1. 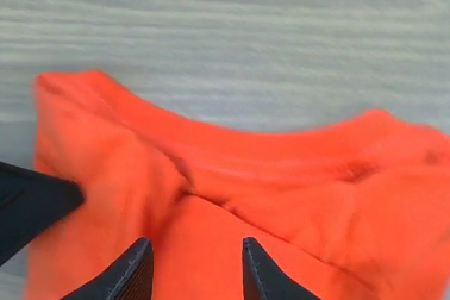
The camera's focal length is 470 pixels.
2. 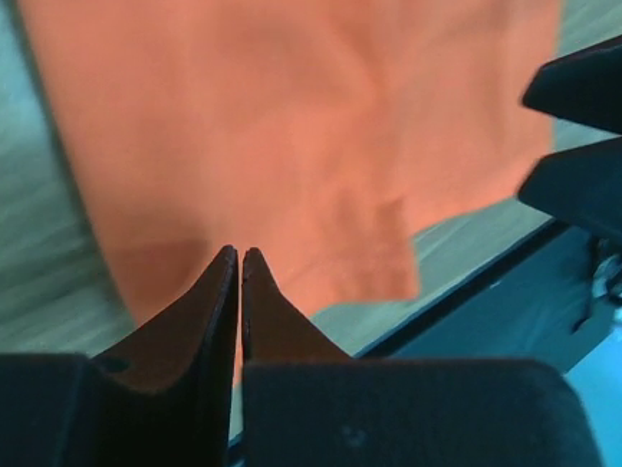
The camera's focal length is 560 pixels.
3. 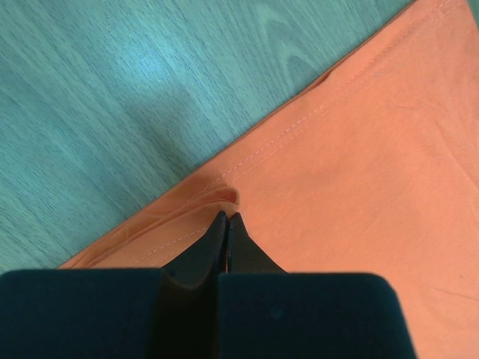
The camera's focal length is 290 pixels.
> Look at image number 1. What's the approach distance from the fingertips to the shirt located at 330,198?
Roughly 6.7 cm.
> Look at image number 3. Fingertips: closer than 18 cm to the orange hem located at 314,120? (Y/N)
Y.
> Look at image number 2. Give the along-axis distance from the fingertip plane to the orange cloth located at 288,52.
Roughly 5.8 cm.
